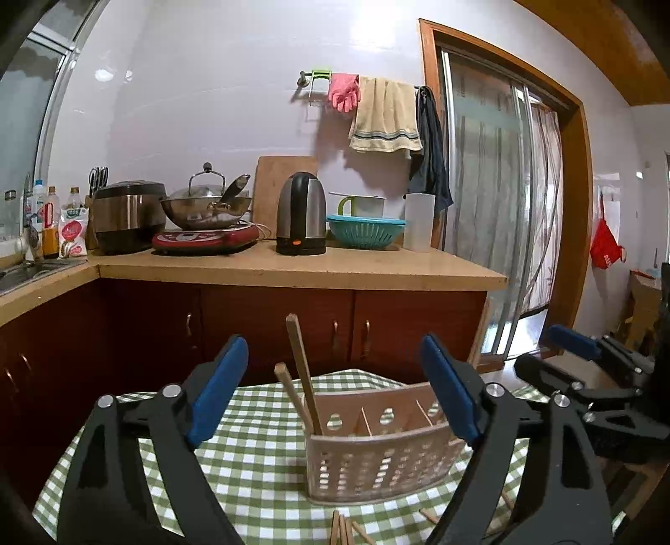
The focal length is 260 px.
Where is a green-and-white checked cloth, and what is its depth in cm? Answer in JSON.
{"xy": [259, 444], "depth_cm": 29.9}
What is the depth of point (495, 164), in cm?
132.8
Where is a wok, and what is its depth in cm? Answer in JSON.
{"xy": [205, 206], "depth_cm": 67.4}
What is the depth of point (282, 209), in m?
0.69
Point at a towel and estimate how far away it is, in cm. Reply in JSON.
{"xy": [385, 118], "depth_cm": 92.9}
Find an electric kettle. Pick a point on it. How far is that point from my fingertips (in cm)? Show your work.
Where the fingertips would meet: pixel (334, 338), depth ≈ 13.1 cm
Electric kettle: pixel (301, 214), depth ≈ 67.6 cm
Ahead = object depth − fingertip depth = 67.6 − 13.1 = 54.5 cm
Right of the fingertips ≈ -8.7 cm
Down from the fingertips ≈ -18.5 cm
Straight-line distance = √(ahead² + right² + down²) = √(54.5² + (-8.7)² + (-18.5)²) = 58.2 cm
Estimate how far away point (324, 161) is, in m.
1.04
